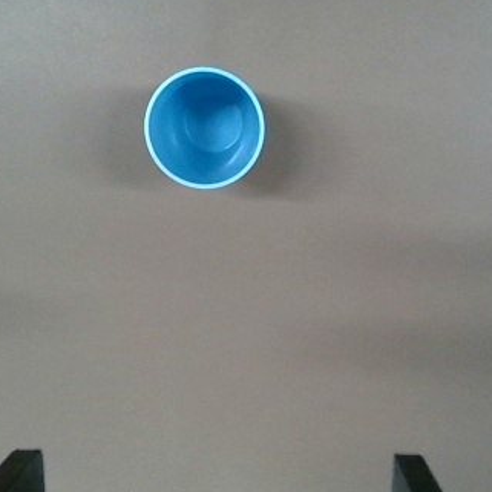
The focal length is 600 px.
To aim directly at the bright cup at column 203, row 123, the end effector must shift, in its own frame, up.
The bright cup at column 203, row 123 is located 0.37m from the end effector's fingertips.
